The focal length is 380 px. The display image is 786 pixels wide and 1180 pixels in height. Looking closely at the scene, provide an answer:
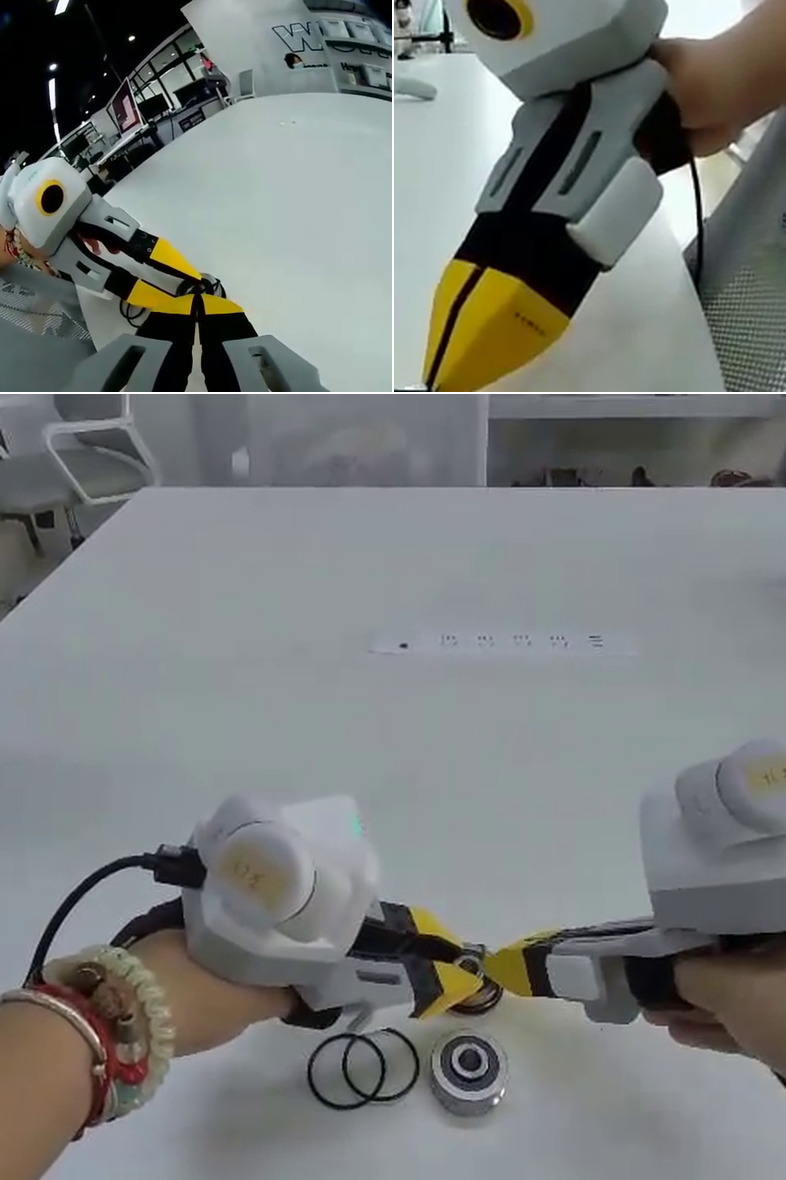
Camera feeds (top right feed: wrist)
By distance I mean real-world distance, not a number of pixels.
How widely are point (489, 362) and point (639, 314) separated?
4.57 inches

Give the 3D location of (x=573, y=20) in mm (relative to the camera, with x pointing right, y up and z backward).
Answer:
(-1, 60, -122)

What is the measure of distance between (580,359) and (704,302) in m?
0.12

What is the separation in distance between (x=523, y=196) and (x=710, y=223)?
0.640 ft

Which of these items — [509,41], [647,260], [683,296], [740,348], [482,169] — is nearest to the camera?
[509,41]

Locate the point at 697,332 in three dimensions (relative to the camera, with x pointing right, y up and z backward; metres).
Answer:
(0.070, -0.075, -0.210)

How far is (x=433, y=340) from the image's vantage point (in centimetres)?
12.3

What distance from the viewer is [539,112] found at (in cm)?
16.2

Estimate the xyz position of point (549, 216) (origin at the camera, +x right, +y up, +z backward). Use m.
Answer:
(-0.013, -0.007, -0.121)

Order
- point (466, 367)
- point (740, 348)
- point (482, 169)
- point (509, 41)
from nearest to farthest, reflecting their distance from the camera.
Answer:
point (466, 367) → point (509, 41) → point (740, 348) → point (482, 169)

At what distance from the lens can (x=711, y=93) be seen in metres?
0.16

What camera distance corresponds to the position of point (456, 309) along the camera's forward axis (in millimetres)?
123

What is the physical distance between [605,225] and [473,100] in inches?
23.97

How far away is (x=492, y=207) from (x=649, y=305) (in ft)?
0.41

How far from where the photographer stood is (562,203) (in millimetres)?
121

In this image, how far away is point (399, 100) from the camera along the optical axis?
62.3 centimetres

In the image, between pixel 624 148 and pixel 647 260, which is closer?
pixel 624 148

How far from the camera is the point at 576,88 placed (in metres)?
0.15

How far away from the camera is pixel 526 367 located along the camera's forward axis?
16.1 cm

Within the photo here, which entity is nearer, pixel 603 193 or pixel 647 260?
pixel 603 193

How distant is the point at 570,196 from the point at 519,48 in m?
0.06

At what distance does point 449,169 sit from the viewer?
34.9 cm

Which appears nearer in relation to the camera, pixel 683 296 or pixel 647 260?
pixel 683 296
